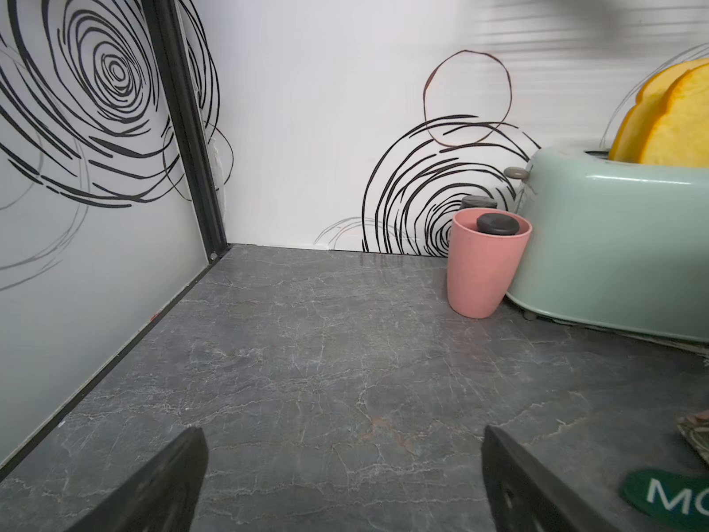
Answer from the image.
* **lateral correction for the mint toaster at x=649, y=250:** right
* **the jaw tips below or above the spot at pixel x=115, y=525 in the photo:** above
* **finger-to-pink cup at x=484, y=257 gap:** 0.257 meters
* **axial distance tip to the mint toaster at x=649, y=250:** 0.186 meters
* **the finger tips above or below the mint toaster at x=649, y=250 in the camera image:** below
